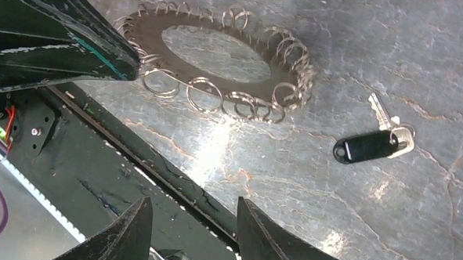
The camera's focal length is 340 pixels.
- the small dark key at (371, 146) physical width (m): 0.022
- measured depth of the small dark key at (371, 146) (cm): 27.0
